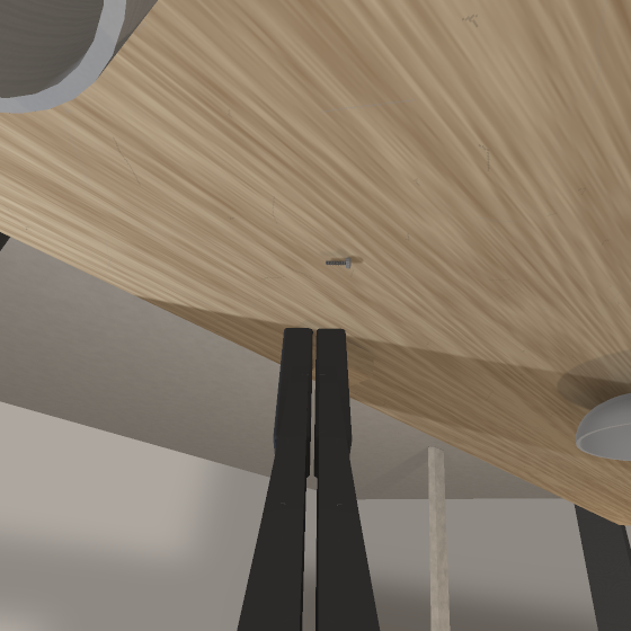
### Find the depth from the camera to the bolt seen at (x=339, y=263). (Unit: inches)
10 in.

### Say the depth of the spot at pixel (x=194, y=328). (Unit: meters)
1.83 m.

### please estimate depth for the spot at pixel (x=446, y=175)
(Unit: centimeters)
20 cm.

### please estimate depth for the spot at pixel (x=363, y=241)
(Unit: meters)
0.25 m.

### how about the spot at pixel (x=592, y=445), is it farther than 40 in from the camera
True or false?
False.

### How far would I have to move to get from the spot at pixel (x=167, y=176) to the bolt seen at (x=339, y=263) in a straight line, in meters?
0.12 m.

